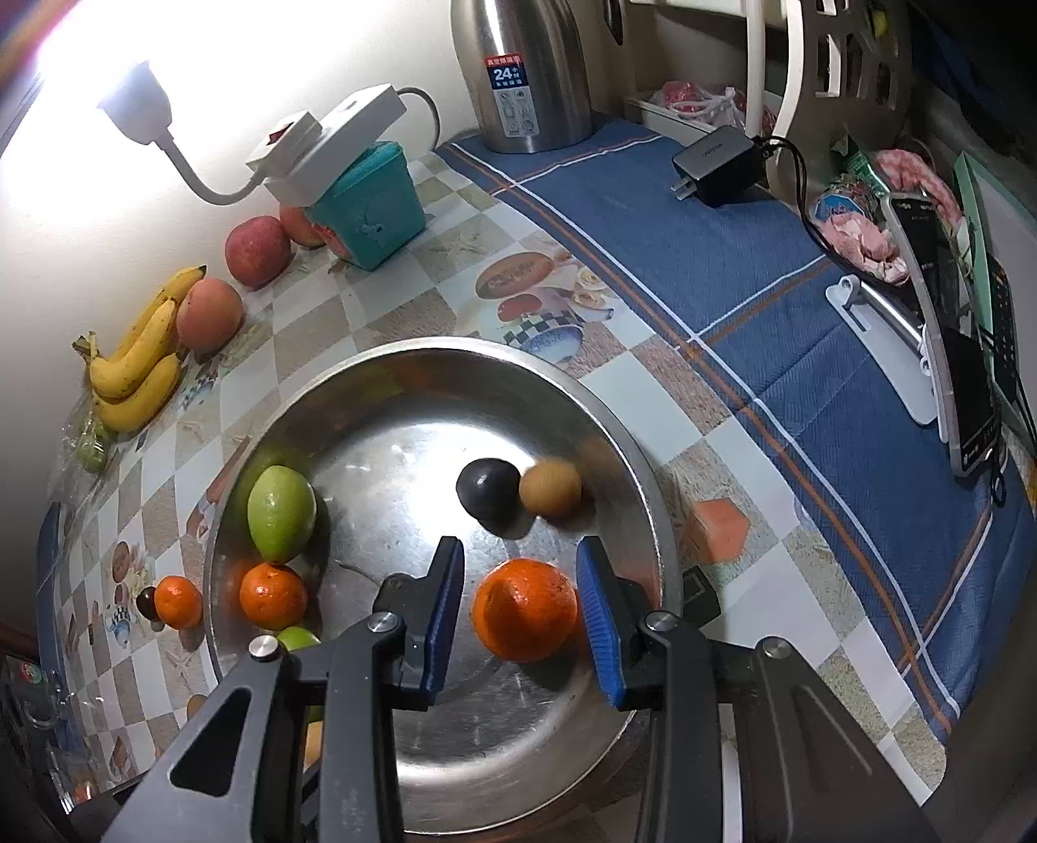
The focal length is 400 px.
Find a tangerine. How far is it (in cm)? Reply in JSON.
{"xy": [525, 610], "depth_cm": 12.7}
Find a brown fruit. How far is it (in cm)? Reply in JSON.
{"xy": [551, 487], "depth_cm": 16.1}
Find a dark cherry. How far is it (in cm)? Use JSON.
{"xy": [490, 490], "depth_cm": 16.5}
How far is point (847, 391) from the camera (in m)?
0.166
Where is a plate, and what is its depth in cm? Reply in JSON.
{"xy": [415, 390], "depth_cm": 20.2}
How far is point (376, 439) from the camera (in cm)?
21.0
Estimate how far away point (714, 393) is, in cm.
18.1
